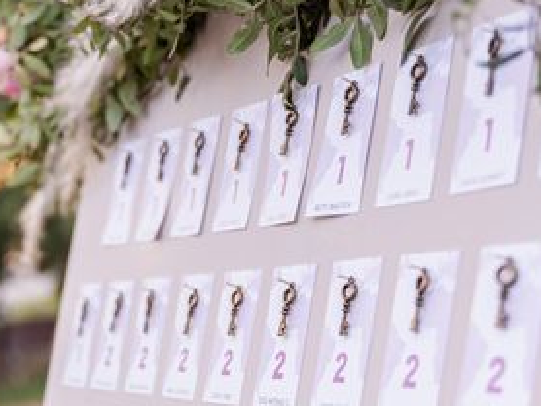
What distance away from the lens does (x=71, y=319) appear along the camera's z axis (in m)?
1.14

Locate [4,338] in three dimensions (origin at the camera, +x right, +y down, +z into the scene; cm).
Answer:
(-313, 161, 1641)

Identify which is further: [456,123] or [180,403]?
[180,403]

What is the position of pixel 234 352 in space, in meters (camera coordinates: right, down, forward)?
(-0.02, 0.09, 0.88)

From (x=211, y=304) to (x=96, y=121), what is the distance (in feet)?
0.91

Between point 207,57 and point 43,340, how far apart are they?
653 inches

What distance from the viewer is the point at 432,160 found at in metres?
0.74

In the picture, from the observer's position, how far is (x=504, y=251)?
674mm

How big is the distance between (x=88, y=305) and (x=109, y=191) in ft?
0.31

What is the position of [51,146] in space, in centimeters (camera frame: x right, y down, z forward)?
(-19, -5, 121)

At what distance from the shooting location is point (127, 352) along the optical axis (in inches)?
40.0

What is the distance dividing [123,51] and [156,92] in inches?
1.6

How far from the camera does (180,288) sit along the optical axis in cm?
97

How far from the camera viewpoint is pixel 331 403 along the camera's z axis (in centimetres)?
77

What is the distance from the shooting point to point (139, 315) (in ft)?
3.32

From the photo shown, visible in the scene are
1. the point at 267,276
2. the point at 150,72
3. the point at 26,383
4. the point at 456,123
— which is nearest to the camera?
the point at 456,123

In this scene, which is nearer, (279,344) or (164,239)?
(279,344)

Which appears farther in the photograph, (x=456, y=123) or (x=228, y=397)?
(x=228, y=397)

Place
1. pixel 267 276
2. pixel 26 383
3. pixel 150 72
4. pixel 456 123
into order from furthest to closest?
pixel 26 383 → pixel 150 72 → pixel 267 276 → pixel 456 123

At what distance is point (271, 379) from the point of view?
0.83m

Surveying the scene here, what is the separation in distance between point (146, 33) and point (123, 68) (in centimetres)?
8

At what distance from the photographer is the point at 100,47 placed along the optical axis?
40.3 inches

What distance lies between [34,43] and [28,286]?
56.8 ft
